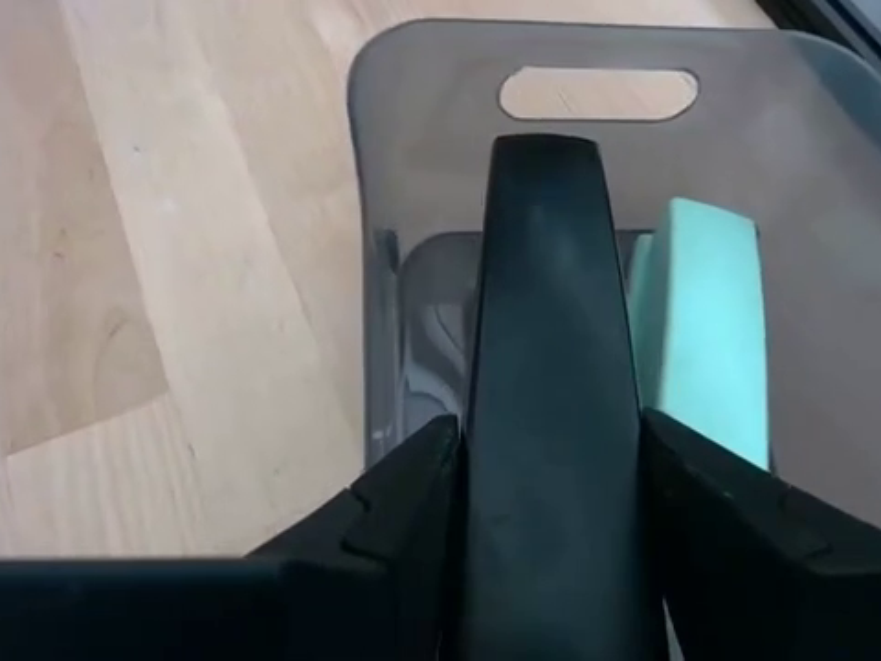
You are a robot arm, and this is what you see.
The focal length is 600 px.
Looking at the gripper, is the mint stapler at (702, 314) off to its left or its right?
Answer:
Right.
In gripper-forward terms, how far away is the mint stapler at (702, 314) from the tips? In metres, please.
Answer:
0.053 metres.
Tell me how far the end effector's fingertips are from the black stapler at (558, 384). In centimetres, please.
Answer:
1.2 centimetres.
